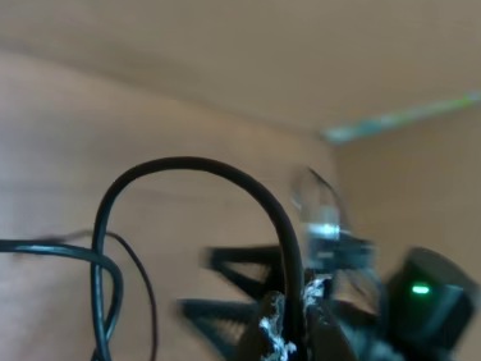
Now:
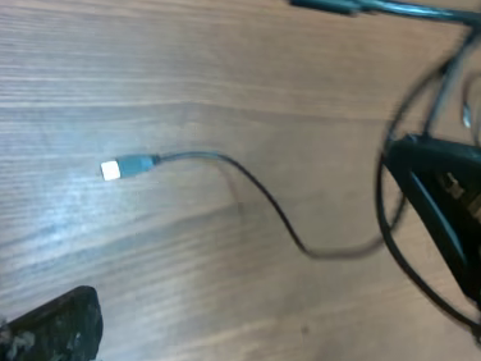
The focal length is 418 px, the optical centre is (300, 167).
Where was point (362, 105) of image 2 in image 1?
[224, 188]
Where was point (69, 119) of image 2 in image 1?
[9, 189]
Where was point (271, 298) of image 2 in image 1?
[150, 334]
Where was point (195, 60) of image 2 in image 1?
[106, 150]
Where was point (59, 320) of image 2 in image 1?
on the gripper
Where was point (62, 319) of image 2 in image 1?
on the gripper
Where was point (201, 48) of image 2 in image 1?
[111, 140]
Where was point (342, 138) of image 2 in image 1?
[208, 212]
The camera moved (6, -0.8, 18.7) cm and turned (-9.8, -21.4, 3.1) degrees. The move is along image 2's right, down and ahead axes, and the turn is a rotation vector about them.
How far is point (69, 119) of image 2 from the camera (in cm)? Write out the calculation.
In image 1: (9, 189)
Lens distortion: small
With the camera's turn undone = (9, 189) rotated by (9.8, 21.4, -3.1) degrees = (199, 128)
Shift in x = 199 - 69 = 130 px
Pixels from centre = 199 - 300 = -101 px
Depth = (focal length * move right - pixels from centre * move ahead) / shift = (418 * 6 - (-101) * 18.7) / 130 = (2508 - (-1888.7)) / 130 = 4396.7 / 130 = 33.8 cm
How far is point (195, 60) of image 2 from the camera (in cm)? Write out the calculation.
In image 1: (106, 150)
Lens distortion: small
With the camera's turn undone = (106, 150) rotated by (9.8, 21.4, -3.1) degrees = (270, 87)
Shift in x = 270 - 195 = 75 px
Pixels from centre = 270 - 300 = -30 px
Depth = (focal length * move right - pixels from centre * move ahead) / shift = (418 * 6 - (-30) * 18.7) / 75 = (2508 - (-561)) / 75 = 3069 / 75 = 40.9 cm
